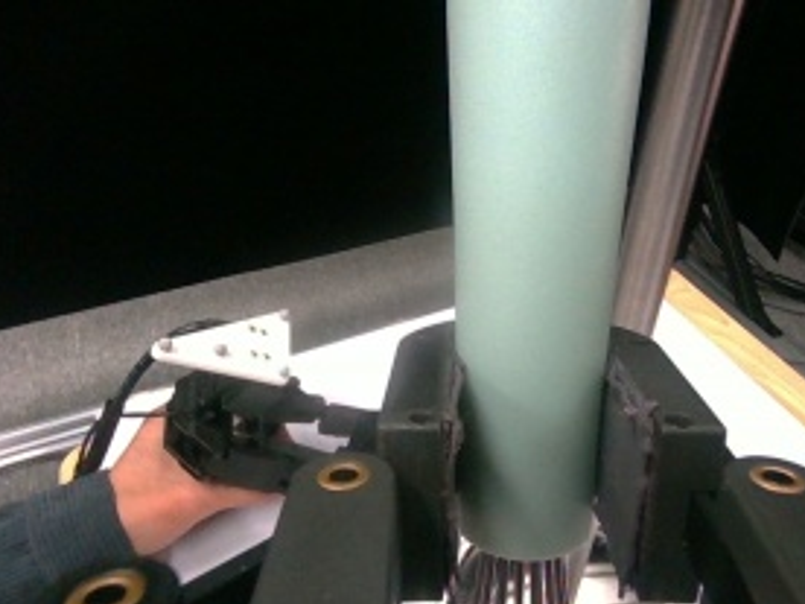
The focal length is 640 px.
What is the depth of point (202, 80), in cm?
111.0
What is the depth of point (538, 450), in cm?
9.2
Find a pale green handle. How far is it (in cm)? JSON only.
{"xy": [543, 53], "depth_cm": 7.3}
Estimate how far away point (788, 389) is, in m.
0.545
